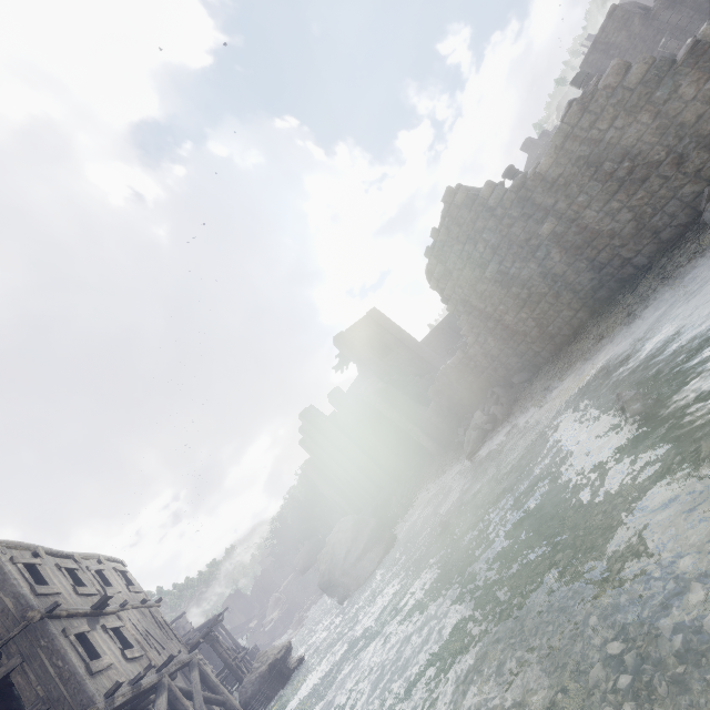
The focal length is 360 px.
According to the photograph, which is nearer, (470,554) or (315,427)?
(470,554)

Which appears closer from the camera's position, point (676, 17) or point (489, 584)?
point (489, 584)

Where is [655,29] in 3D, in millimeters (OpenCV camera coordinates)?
(22678, -24606, 26828)

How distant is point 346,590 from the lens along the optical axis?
25141mm

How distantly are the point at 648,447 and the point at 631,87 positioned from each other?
30.3 feet

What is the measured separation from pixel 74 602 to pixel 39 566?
1.63 meters

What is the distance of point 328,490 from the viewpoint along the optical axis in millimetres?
52406

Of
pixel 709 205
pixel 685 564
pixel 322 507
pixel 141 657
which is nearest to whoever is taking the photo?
pixel 685 564

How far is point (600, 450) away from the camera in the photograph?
7715 mm

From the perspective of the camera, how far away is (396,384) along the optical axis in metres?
26.8

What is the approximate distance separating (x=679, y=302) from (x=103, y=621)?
64.2 feet

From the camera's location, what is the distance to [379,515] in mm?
32688

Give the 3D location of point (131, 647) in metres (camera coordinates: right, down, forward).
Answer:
(-7.66, 10.02, 12.17)

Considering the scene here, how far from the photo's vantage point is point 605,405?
8852 mm

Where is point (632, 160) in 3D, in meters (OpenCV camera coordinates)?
(7.77, -5.45, 9.93)

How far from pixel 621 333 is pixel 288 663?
24.1 metres

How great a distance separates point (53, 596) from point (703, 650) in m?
15.1

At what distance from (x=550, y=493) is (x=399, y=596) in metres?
7.95

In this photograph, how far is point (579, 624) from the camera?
4.76 meters

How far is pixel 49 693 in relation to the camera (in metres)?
8.55

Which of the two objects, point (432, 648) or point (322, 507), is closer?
point (432, 648)

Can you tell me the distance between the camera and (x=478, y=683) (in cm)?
547

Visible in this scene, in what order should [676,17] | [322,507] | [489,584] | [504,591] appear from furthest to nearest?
[322,507] → [676,17] → [489,584] → [504,591]
